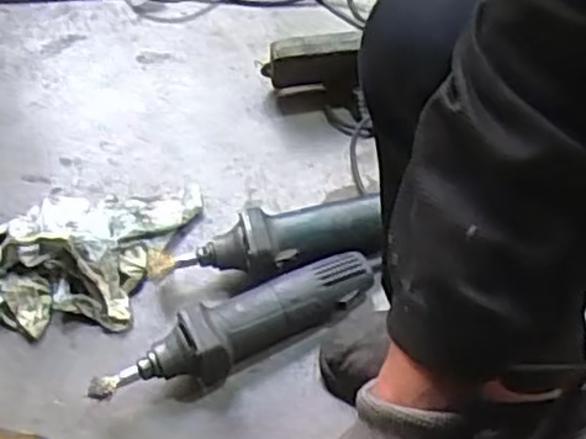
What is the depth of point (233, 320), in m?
0.76
